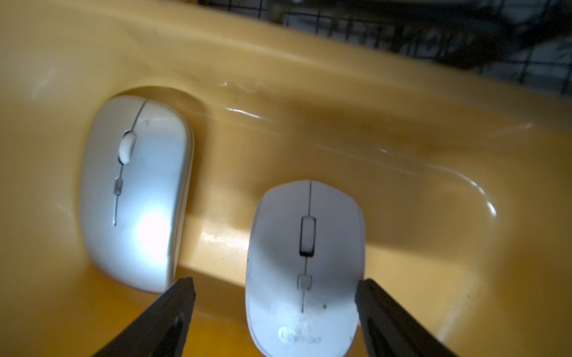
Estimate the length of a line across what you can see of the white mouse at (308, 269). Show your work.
Physical size ≈ 5.5 cm
Opposite edges: (247, 265), (363, 274)
Apparent size = √((363 - 247)² + (274 - 265)²) = 116 px
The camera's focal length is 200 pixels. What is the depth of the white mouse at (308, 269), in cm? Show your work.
Distance = focal length · physical size / apparent size = 200 · 5.5 / 116 = 9.5 cm
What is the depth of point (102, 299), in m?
0.12
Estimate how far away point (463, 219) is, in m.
0.11
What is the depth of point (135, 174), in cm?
9.5
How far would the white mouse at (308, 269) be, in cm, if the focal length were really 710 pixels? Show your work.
Distance = focal length · physical size / apparent size = 710 · 5.5 / 116 = 33.7 cm
